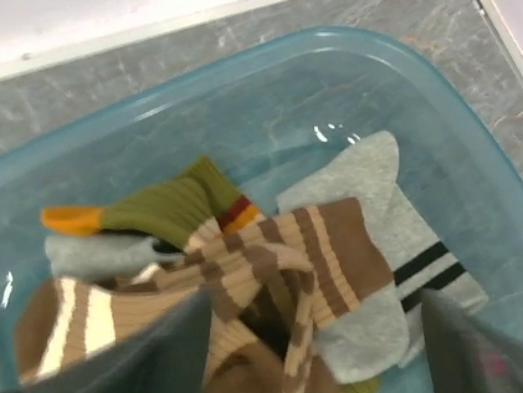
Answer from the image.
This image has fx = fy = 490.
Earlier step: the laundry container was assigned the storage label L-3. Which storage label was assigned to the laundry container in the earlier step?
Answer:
The laundry container was assigned the storage label L-3.
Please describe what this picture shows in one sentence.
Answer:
The picture shows several socks, some striped and some grey, lying in a translucent blue plastic container on a grey marbled surface.
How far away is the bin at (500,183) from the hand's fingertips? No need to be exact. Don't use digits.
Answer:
twenty centimetres
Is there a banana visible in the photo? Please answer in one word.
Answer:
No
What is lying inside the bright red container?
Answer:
The container is blue rather than red, and it holds several socks.
